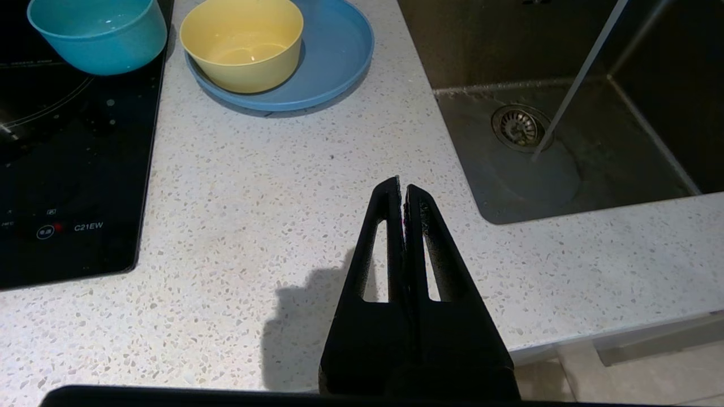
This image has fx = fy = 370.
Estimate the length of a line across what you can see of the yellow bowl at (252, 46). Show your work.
True span ≈ 11.2 cm
Endpoints: (183, 46), (300, 46)
Span in the image = 300 − 183 = 117 px
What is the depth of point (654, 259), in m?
0.304
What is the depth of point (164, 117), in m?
0.352
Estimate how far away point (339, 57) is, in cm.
39.6
